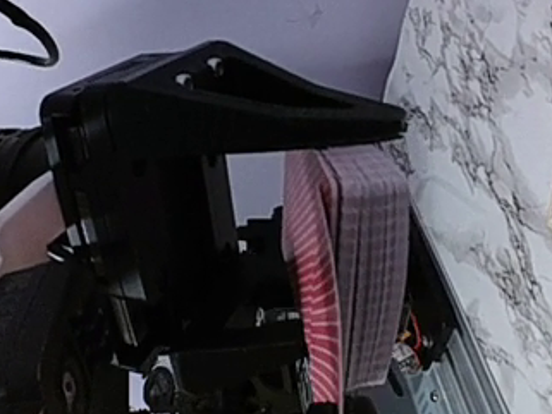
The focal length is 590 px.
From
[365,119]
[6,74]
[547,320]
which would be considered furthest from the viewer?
[6,74]

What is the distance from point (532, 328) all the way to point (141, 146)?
0.877 feet

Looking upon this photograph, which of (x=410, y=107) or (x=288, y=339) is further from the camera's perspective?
(x=410, y=107)

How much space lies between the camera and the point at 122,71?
17.8cm

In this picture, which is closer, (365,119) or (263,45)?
(365,119)

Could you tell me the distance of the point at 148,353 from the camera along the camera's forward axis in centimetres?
20.1

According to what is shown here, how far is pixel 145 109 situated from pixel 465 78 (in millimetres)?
331

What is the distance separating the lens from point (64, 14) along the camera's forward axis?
56.5 cm

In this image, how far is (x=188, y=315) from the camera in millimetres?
203

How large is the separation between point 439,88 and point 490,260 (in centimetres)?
16.6

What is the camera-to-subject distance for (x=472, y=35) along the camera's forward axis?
1.356 ft

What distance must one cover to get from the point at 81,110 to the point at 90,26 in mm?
469

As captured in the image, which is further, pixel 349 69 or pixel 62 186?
pixel 349 69

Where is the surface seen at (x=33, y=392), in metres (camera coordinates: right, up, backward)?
(-0.047, -0.037, -0.106)

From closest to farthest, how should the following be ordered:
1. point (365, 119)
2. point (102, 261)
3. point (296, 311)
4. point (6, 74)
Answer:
point (365, 119) → point (102, 261) → point (296, 311) → point (6, 74)

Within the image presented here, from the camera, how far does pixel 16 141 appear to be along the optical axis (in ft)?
0.674

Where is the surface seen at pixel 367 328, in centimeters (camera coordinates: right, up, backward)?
(2.2, -3.1, -14.6)

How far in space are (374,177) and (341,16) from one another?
50.4 centimetres

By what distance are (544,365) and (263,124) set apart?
249 millimetres

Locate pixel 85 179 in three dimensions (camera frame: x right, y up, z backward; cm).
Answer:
(-5.6, 0.7, -16.8)

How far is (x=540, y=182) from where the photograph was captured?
1.057ft

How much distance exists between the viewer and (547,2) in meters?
0.310

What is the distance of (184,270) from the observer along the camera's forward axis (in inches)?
7.75
